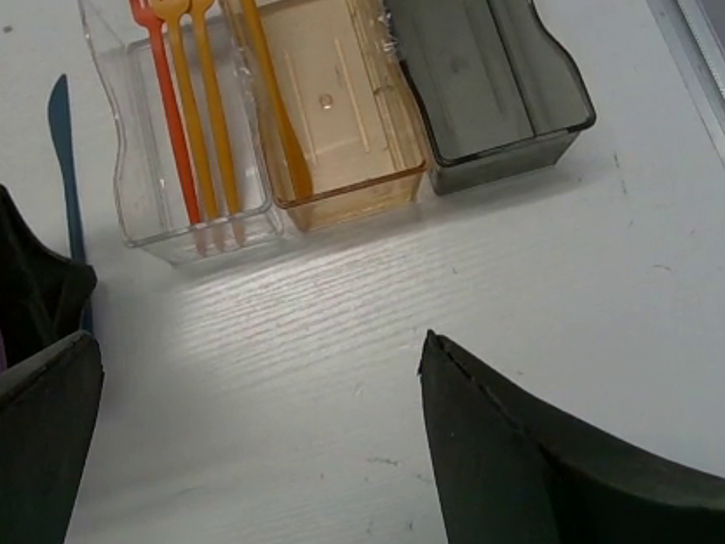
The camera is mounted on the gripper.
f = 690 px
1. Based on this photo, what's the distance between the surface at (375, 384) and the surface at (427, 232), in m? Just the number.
0.092
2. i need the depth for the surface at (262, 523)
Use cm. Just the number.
37.4
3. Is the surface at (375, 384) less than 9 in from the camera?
No.
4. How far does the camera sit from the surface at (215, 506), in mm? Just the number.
377
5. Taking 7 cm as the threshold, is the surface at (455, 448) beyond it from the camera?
Yes.
